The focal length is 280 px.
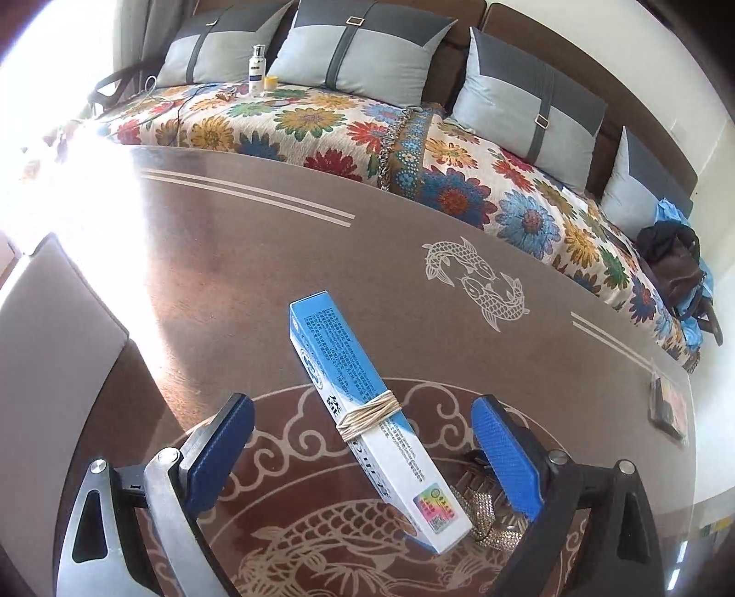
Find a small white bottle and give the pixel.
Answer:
(256, 70)

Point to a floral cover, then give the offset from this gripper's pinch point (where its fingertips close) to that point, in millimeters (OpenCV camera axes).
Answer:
(321, 124), offset (-84, -456, 376)

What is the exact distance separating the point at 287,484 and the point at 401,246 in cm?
20.2

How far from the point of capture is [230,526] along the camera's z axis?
0.357ft

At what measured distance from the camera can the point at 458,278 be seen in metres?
0.234

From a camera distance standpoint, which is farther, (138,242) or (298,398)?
(138,242)

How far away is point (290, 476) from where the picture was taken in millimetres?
132

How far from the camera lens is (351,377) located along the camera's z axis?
12.4 centimetres

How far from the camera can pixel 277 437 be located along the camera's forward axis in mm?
142

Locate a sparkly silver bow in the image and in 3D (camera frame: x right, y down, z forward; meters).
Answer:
(486,514), at (0.078, 0.120, 0.130)

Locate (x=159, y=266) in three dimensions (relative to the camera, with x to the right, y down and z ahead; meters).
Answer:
(-0.160, -0.042, 0.181)

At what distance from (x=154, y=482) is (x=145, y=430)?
0.101 meters

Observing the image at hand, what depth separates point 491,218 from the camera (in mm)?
511

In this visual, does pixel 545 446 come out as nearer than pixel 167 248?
Yes

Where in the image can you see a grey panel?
(51,348)

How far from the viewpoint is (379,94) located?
0.678 m

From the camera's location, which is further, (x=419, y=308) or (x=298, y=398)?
(x=419, y=308)

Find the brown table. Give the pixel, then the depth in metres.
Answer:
(256, 256), 0.203 metres

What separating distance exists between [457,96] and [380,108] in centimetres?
32.4

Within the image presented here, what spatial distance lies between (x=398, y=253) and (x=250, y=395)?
6.34 inches

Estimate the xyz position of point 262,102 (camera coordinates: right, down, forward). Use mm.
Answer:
(-263, -586, 567)

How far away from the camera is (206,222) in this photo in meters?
0.213
